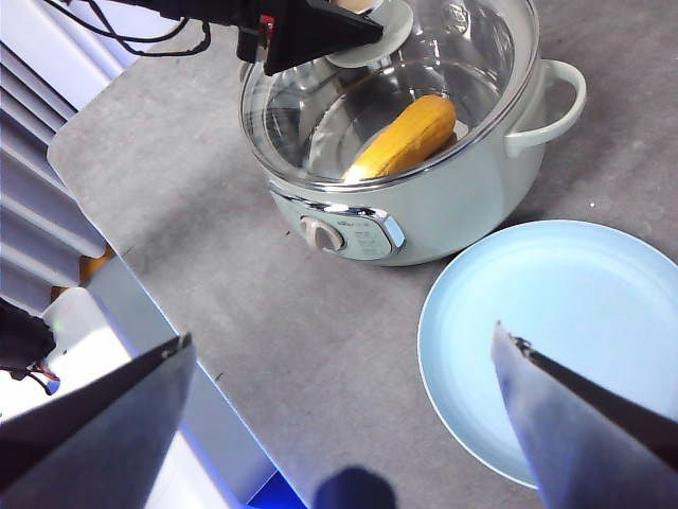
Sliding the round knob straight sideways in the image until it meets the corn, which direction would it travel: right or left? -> right
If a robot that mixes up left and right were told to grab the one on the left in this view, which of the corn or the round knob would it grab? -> the corn
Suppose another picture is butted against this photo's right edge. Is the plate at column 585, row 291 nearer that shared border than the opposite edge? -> yes
